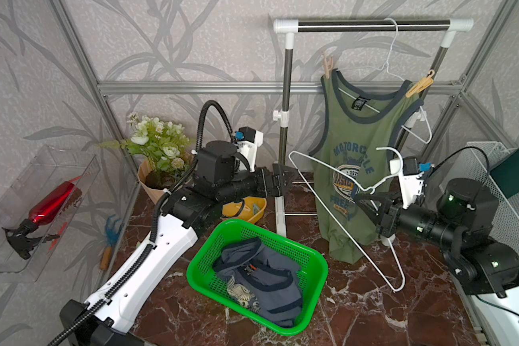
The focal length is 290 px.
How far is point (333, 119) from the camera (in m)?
0.924
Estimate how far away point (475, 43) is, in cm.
87.4
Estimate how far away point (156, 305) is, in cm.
88.3
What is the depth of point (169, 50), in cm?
88.7
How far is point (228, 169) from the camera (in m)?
0.530
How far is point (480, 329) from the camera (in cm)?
85.9
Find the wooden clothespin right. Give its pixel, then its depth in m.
(426, 82), 0.646 m
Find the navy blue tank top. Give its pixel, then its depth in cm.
(267, 282), 81.4 cm
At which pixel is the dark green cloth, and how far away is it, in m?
(517, 172), 0.735 m
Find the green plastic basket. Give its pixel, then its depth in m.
(312, 265), 0.885 m
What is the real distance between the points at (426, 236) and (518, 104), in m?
0.572
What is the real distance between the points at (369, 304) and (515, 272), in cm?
51.0
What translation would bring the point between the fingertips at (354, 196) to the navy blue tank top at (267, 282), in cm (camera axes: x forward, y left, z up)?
20.2, 17.9, -23.6
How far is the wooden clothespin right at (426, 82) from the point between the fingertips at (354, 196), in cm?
30.6
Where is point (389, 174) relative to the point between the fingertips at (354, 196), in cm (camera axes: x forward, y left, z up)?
-7.6, -4.2, 4.0
